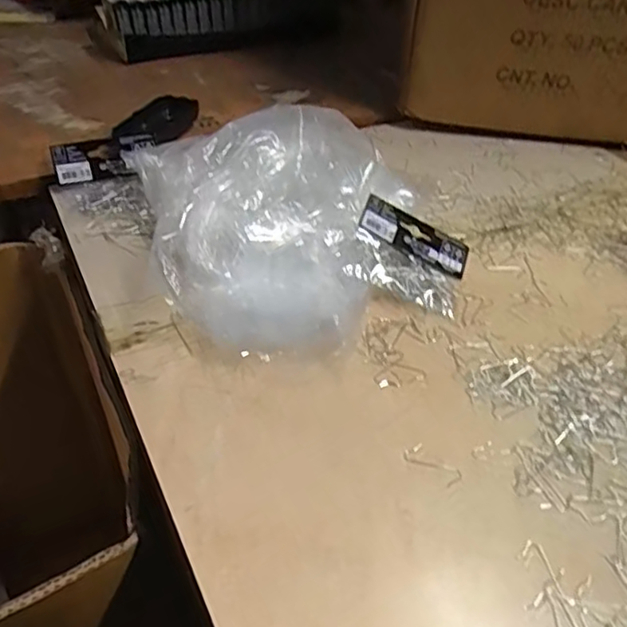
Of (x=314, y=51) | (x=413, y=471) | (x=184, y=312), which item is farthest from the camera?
(x=314, y=51)

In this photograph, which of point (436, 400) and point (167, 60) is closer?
point (436, 400)

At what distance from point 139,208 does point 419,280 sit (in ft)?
0.879

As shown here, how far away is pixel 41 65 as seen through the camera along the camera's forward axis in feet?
2.570

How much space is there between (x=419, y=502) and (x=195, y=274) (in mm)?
243

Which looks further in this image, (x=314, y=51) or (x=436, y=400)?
(x=314, y=51)

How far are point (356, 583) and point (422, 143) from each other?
20.78 inches

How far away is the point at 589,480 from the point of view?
0.373m

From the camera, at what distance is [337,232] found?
1.686 feet

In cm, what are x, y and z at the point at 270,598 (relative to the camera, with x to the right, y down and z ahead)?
(-2.2, 14.3, 31.4)

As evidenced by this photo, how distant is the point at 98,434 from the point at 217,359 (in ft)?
1.227

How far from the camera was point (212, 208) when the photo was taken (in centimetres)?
50.0

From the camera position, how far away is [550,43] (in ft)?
2.104

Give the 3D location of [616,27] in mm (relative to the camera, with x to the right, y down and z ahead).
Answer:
(304, -287, 628)

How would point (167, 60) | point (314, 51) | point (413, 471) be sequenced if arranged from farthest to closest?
point (314, 51) → point (167, 60) → point (413, 471)

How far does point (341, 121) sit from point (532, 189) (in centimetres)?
22.2

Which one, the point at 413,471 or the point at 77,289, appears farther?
the point at 77,289

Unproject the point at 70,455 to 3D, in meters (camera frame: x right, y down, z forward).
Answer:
(-0.289, 0.170, 0.744)

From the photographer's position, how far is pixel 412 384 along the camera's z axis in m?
0.432

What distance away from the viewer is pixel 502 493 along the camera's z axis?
1.199 ft

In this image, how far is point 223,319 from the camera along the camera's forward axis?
1.528 feet

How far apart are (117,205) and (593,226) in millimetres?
448

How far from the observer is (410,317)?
479mm
